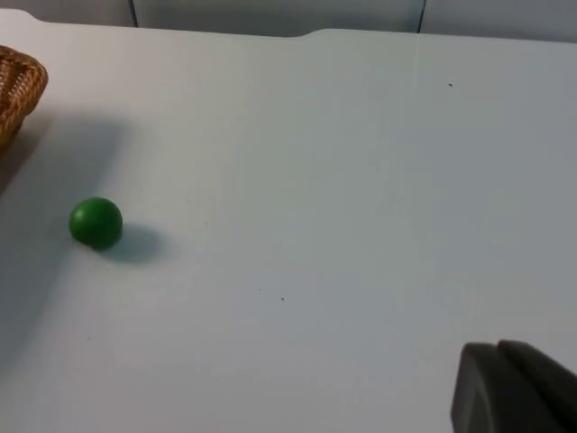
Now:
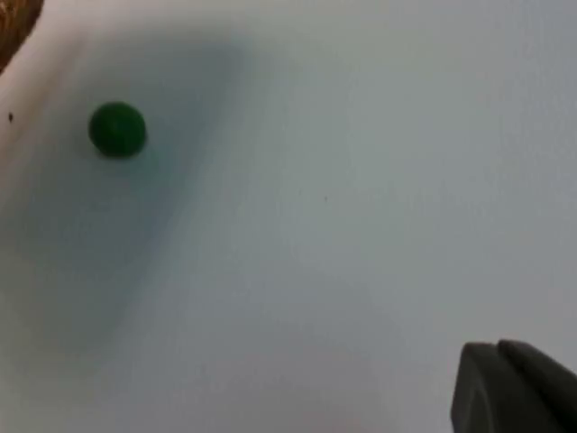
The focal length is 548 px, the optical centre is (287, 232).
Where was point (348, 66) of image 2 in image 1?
[307, 189]
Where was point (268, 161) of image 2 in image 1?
[231, 262]
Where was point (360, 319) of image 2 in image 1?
[308, 410]
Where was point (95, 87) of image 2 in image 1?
[77, 188]
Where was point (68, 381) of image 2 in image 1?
out of view
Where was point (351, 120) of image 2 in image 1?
[308, 232]
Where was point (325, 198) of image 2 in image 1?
[282, 296]
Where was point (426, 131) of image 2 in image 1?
[373, 246]
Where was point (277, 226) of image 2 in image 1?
[235, 319]
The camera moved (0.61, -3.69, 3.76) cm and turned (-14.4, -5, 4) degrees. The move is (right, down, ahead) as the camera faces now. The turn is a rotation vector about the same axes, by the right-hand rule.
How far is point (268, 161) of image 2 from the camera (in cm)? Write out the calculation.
In image 1: (231, 262)
Lens distortion: small
Without the rotation = (231, 262) rotated by (14.4, 5, -4) degrees = (276, 125)
Shift in y = 125 - 161 = -36 px
Pixels from centre = 125 - 232 = -107 px
Depth = (focal length * move down - pixels from centre * move ahead) / shift = (548 * (-3.69) - (-107) * 3.76) / (-36) = (-2022.12 - (-402.32)) / (-36) = -1619.8 / (-36) = 45.0 cm
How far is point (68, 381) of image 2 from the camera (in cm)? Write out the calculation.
In image 1: out of view, so can't triangulate
Depth by eye: about 37.7 cm
